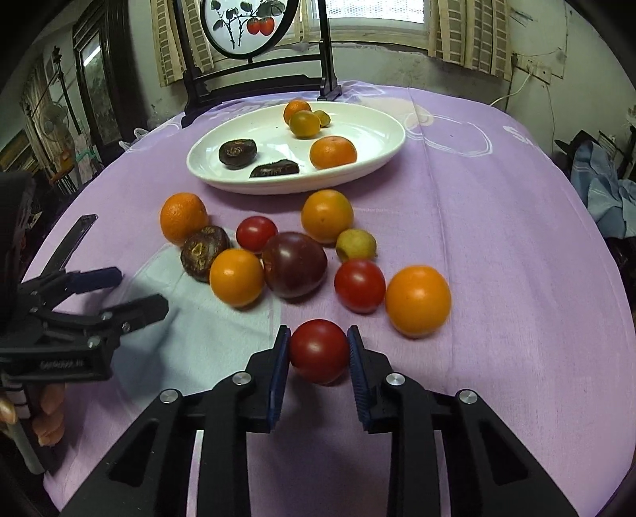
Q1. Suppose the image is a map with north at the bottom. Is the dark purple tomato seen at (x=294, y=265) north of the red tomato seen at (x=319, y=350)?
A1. No

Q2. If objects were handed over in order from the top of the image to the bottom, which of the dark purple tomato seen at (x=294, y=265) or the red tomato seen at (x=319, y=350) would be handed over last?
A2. The red tomato

